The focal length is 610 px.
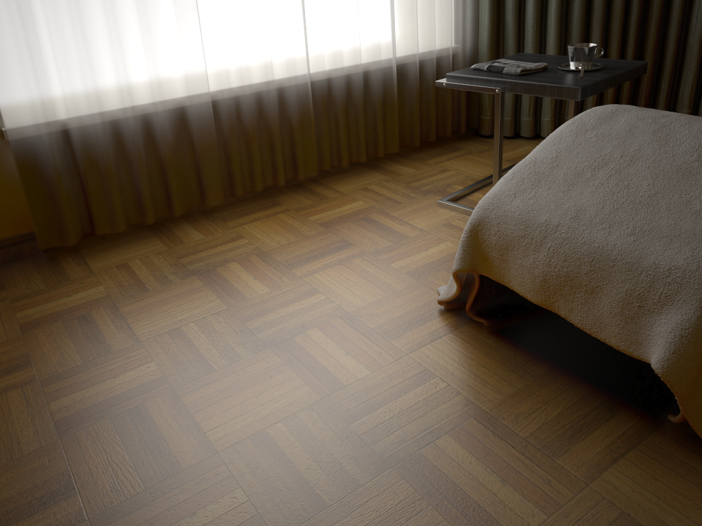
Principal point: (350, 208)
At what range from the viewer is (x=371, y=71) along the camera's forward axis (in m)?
2.75

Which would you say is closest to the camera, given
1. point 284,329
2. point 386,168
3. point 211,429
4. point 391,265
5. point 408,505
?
point 408,505

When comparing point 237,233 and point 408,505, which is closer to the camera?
point 408,505

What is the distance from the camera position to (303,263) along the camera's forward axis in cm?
202

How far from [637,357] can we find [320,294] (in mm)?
927

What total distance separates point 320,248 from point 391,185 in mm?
643

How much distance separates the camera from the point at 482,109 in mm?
3143

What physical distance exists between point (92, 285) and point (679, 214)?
5.57ft

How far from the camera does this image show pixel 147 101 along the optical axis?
2.22 m

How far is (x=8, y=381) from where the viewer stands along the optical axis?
60.4 inches

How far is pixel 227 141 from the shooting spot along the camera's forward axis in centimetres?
244

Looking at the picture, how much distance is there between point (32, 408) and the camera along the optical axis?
4.70 feet

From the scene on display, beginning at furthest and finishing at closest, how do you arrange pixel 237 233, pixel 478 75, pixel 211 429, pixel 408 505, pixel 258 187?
pixel 258 187
pixel 237 233
pixel 478 75
pixel 211 429
pixel 408 505

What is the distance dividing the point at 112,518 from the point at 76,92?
144cm

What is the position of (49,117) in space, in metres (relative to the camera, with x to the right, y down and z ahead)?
(-1.01, -0.31, 2.03)

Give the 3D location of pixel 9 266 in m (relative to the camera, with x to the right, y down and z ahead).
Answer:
(-1.21, 0.21, 2.15)

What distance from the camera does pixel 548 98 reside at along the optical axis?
300 cm

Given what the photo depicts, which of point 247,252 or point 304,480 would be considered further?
point 247,252

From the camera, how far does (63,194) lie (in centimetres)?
210

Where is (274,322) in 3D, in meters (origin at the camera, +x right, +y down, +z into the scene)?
(-0.21, 0.32, 1.70)

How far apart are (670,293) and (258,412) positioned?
2.92 feet

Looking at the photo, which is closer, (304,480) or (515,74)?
(304,480)

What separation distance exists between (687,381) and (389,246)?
1.13 m
